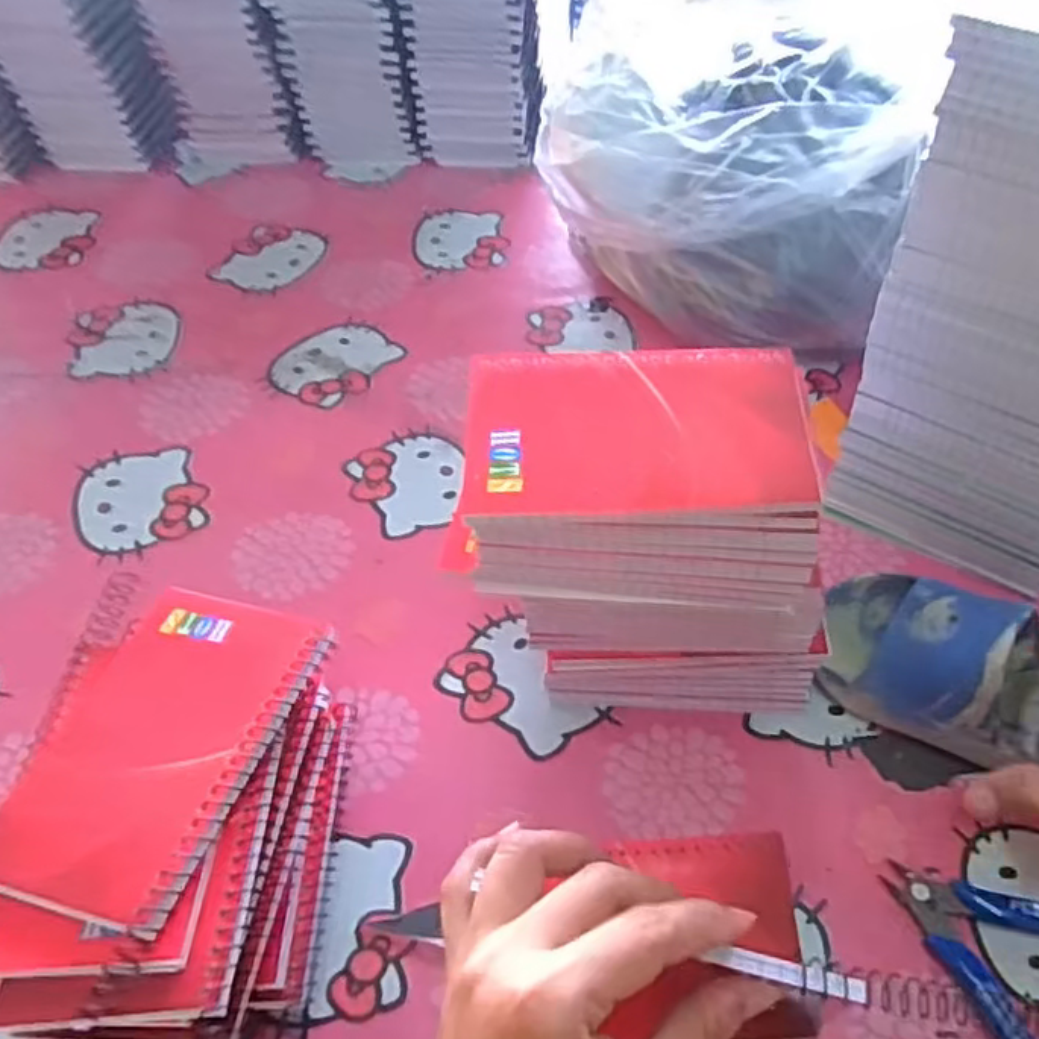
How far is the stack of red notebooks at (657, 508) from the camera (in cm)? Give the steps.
Edges: (448, 531), (819, 529)
Real span ≈ 16.9 cm
Apparent span = √((819 − 448)² + (531 − 529)²) = 371 px
Focal length ≈ 900 px
Distance from the camera = focal length × real span / apparent span = 900 × 16.9 / 371 = 41.0 cm
